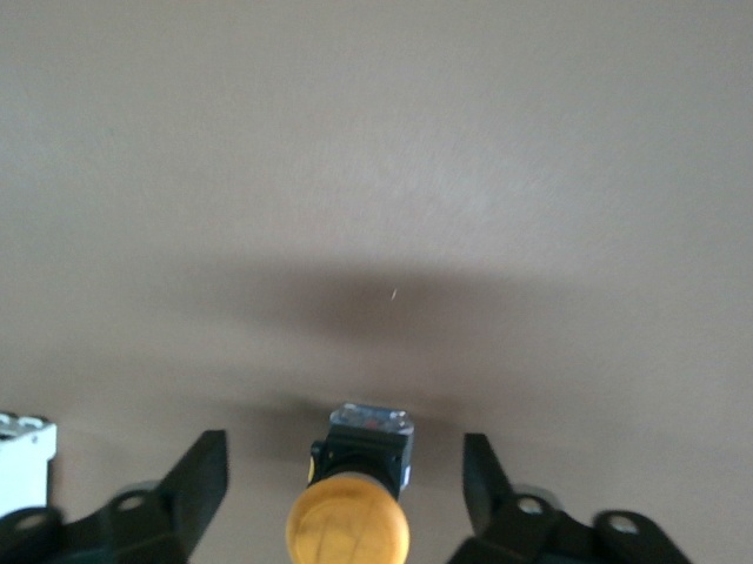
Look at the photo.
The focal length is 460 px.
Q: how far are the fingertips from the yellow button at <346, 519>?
Roughly 31 mm
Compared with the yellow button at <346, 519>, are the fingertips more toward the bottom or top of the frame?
Top
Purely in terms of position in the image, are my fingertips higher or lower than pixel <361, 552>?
Higher
